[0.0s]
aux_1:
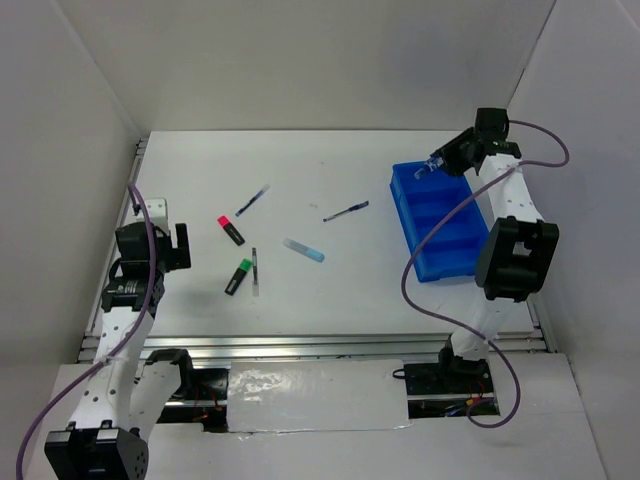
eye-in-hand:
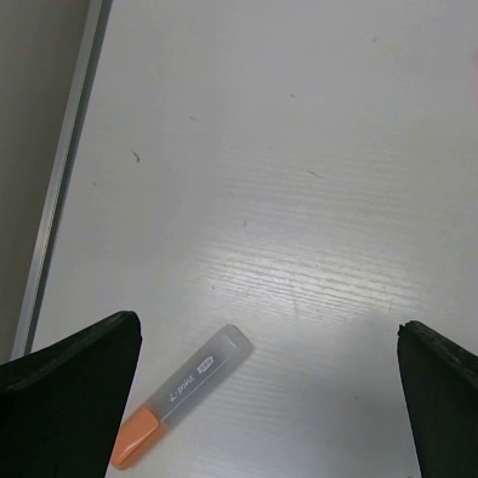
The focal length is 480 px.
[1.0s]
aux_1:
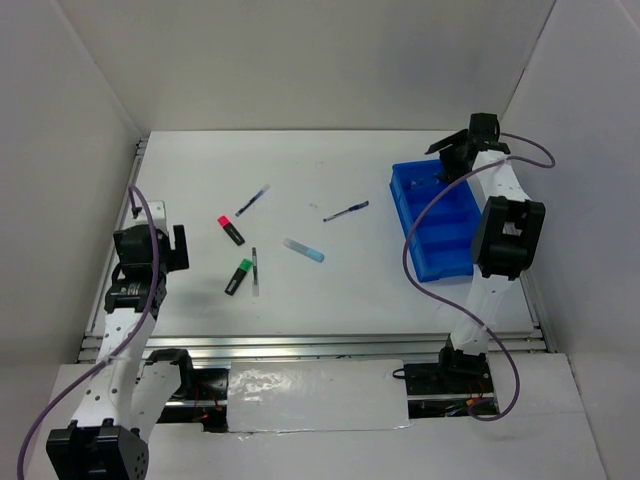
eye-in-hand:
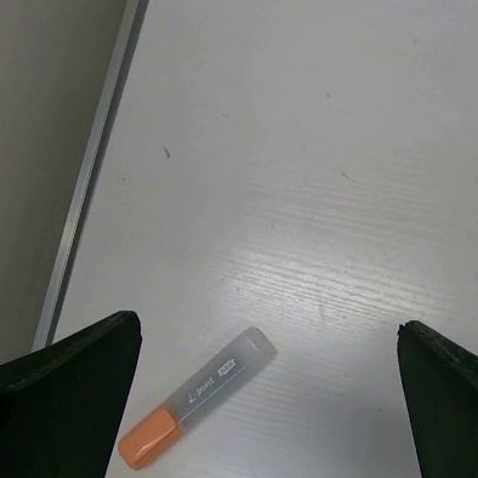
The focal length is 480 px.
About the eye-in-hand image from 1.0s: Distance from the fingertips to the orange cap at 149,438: 0.18 metres.
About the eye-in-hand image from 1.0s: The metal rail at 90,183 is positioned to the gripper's left.
